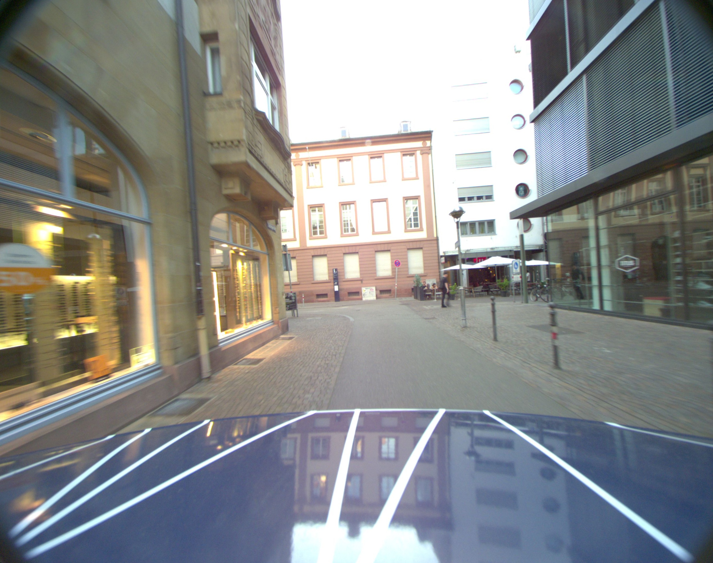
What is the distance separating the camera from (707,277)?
5304mm

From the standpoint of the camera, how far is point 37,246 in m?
2.56

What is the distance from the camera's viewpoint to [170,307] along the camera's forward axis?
12.0 feet

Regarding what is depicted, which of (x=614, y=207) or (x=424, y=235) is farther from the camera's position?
(x=424, y=235)

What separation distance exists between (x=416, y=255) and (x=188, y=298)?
19.1m

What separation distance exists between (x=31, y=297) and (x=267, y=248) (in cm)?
535

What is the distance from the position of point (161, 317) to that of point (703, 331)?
1027 cm

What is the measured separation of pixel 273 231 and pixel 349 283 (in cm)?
1378

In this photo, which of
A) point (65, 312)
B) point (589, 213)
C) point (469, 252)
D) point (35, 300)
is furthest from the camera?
point (469, 252)

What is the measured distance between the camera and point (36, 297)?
7.81 ft

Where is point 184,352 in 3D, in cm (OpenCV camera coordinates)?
(-268, 105, 387)

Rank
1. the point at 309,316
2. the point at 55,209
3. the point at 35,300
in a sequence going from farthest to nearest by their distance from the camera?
1. the point at 309,316
2. the point at 55,209
3. the point at 35,300

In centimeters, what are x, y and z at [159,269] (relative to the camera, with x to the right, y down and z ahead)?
(-280, -21, 354)

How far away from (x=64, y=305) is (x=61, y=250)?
62.9 inches

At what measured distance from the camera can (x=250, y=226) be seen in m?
6.53

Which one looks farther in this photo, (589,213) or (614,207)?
(589,213)

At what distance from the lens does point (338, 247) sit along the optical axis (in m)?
21.3

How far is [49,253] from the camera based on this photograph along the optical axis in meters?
6.90

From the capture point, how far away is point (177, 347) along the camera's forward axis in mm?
3743

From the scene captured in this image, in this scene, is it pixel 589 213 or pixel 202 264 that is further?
pixel 589 213

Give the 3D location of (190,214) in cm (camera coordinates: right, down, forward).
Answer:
(-284, -118, 424)

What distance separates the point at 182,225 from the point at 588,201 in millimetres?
10941

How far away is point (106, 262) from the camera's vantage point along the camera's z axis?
330 centimetres
